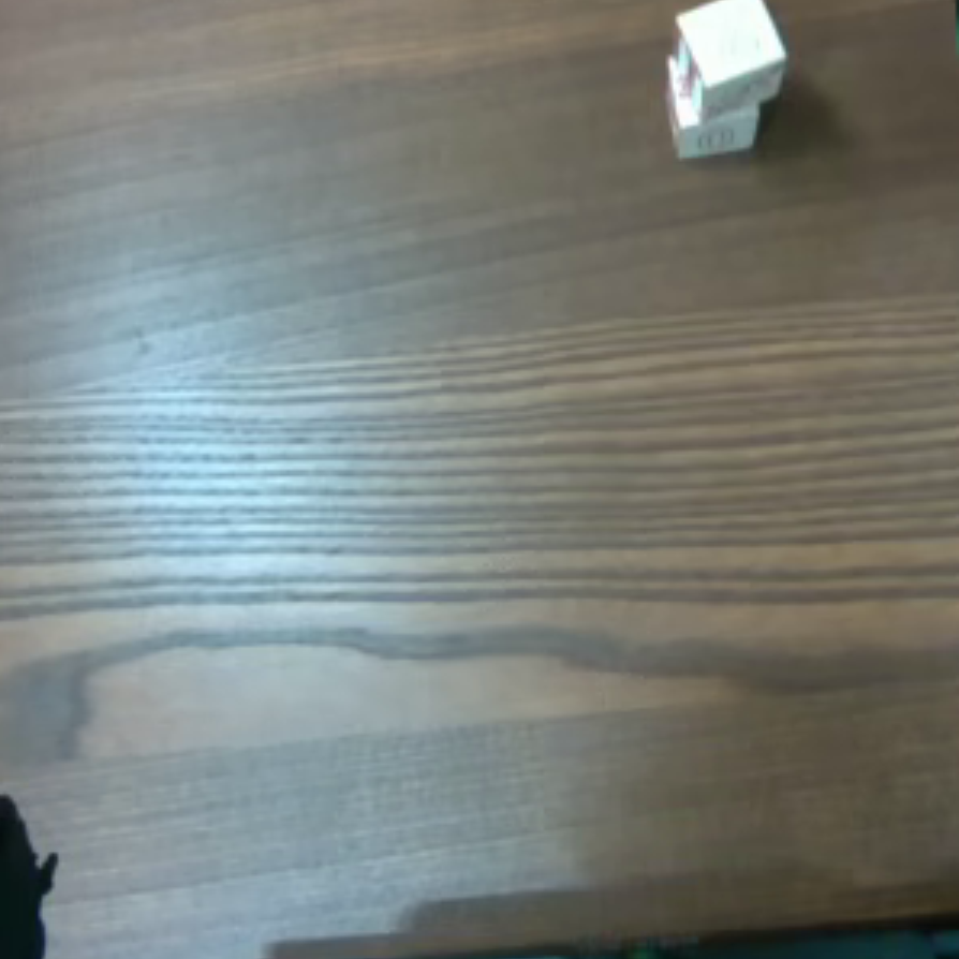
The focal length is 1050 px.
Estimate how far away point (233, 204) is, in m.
0.440
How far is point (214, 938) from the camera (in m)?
0.405
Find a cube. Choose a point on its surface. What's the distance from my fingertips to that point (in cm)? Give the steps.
Where the fingertips would meet: pixel (534, 852), depth: about 9.5 cm
Cube: pixel (732, 56), depth: about 36.0 cm
Ahead = object depth - fingertip depth = 36.0 - 9.5 = 26.5 cm
Right of the fingertips: about 6.6 cm
Down from the fingertips: about -18.1 cm
Straight-line distance = sqrt(ahead^2 + right^2 + down^2) = sqrt(26.5^2 + 6.6^2 + (-18.1)^2) = 32.8 cm
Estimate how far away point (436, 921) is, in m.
0.397
